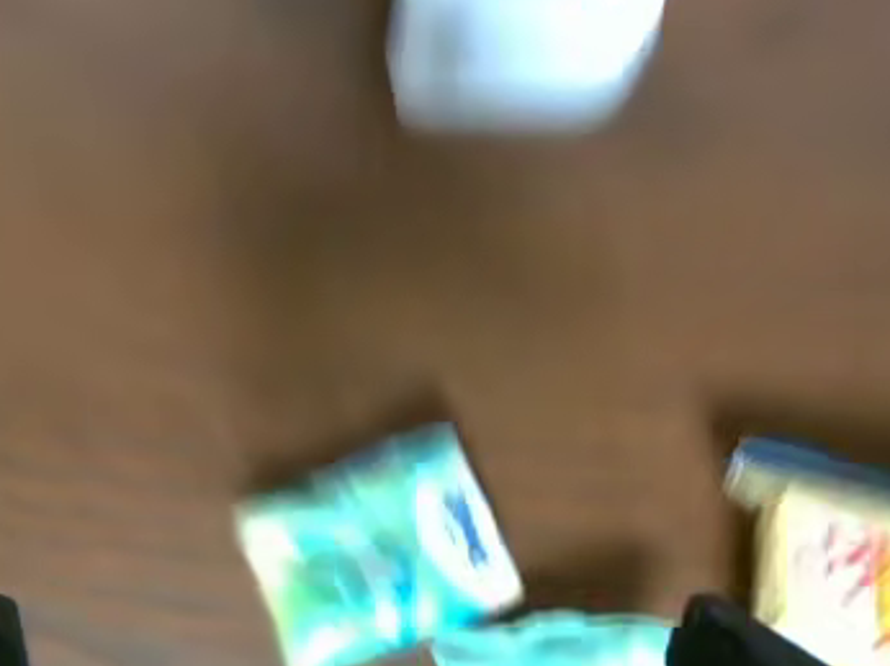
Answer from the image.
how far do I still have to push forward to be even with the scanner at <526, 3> About 20.8 centimetres.
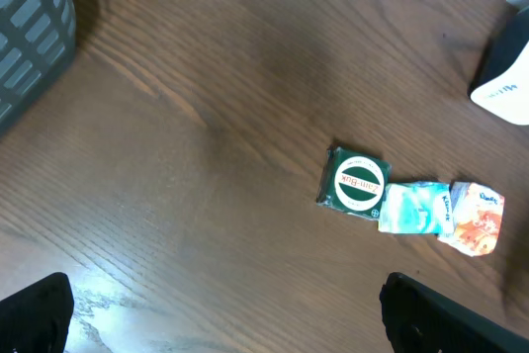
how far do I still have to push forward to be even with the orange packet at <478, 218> About 21.8 centimetres.
